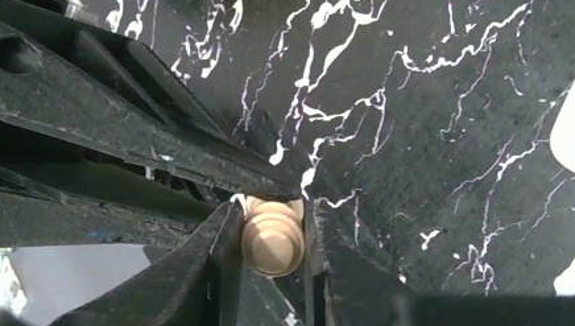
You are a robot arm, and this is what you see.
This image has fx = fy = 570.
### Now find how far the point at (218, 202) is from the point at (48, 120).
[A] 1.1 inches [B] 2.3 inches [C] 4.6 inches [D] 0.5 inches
B

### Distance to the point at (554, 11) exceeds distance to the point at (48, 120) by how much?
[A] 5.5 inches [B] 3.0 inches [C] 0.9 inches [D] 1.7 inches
A

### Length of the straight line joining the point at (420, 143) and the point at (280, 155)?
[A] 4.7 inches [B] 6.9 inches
A

